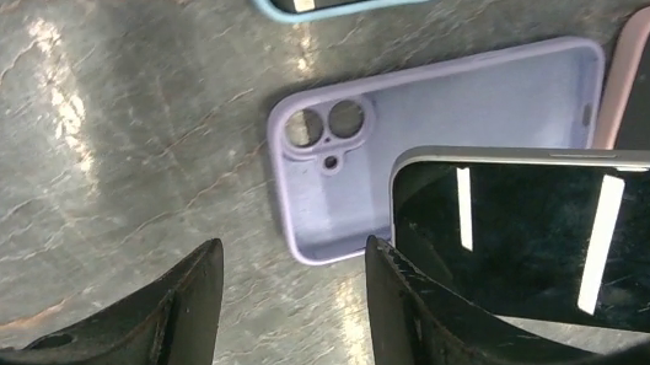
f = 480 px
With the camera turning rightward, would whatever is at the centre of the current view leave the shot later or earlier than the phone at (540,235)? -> earlier
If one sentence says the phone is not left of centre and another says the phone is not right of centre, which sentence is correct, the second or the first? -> the first
